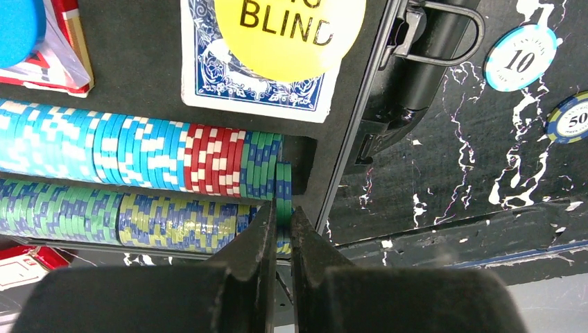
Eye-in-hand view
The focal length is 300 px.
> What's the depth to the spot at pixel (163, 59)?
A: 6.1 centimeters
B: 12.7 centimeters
B
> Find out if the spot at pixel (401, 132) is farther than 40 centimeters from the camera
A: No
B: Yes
A
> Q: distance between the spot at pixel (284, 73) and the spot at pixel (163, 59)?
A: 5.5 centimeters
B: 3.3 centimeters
A
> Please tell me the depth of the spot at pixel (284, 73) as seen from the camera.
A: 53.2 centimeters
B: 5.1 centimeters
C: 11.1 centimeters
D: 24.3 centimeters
C
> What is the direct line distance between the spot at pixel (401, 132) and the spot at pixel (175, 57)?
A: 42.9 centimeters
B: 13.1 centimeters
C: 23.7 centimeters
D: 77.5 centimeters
B
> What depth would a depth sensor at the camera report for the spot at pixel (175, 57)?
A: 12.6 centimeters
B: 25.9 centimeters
A
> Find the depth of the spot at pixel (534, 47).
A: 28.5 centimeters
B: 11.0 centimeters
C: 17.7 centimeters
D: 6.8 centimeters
C
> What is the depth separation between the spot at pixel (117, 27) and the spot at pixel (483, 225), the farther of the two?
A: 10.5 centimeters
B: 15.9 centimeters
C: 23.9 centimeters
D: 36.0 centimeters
B
